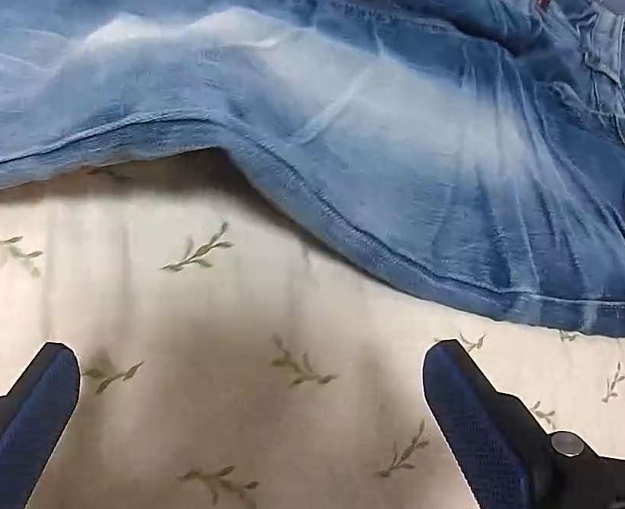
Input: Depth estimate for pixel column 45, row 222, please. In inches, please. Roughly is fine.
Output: Approx. 6 inches.
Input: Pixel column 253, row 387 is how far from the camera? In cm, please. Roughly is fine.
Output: Approx. 15 centimeters.
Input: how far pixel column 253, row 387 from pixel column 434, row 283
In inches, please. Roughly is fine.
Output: Approx. 3 inches.
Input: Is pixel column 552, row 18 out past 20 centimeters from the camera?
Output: Yes.
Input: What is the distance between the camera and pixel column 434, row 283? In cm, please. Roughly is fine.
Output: Approx. 19 centimeters.
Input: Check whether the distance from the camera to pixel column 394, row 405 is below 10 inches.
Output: Yes.
